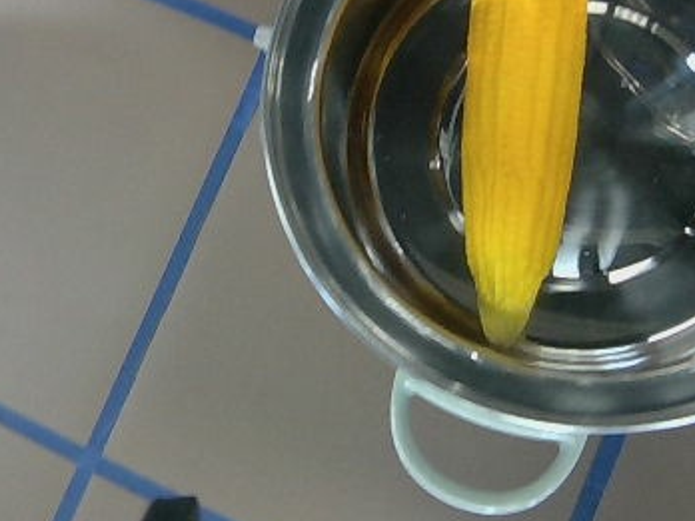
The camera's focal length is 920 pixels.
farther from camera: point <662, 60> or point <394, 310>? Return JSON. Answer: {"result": "point <662, 60>"}
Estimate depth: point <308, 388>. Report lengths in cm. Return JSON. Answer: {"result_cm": 47.5}
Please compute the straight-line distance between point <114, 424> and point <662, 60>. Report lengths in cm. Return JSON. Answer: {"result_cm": 32.8}
